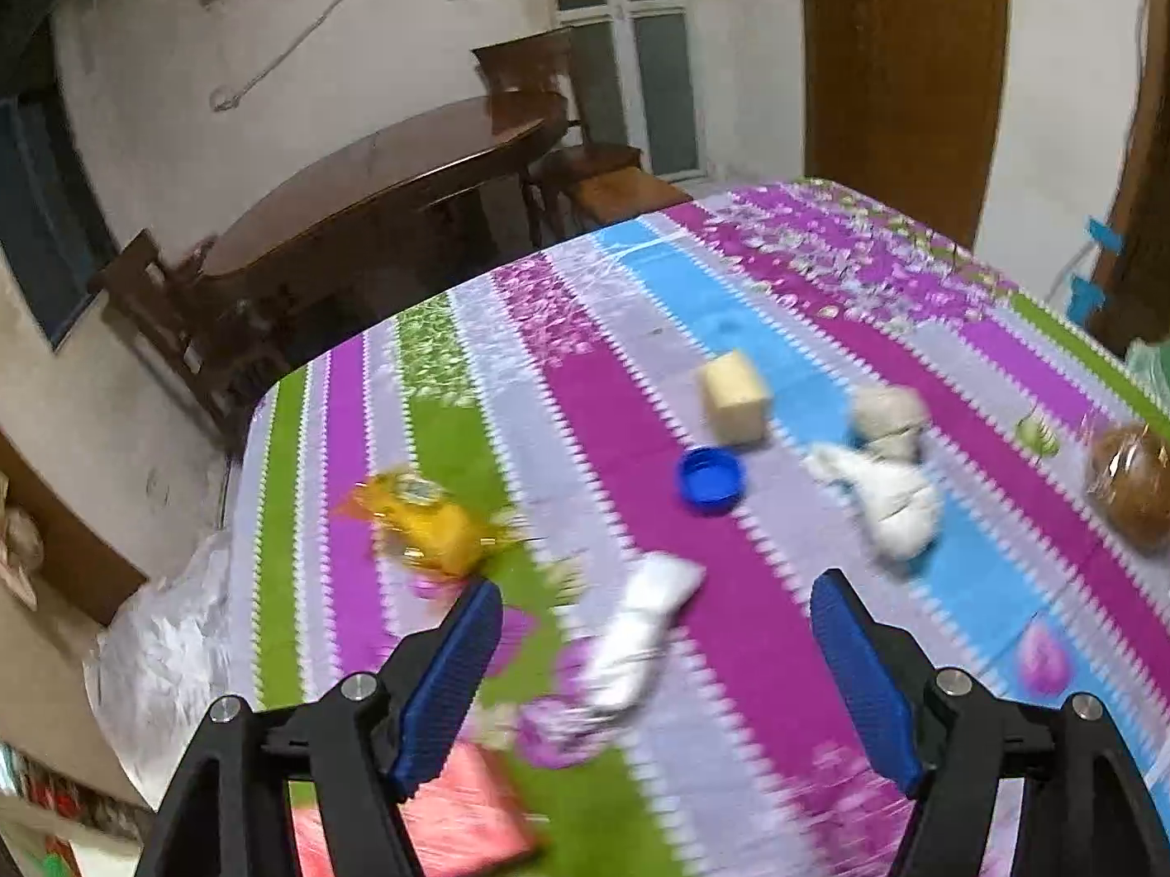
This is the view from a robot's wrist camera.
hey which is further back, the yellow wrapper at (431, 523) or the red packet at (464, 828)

the yellow wrapper

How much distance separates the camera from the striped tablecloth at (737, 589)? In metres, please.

0.247 metres

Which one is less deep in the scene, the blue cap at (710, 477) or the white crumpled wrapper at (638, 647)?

the white crumpled wrapper

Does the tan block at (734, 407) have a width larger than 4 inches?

no

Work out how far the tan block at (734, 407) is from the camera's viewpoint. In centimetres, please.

28.3 centimetres

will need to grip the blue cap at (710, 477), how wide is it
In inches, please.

1.5 inches

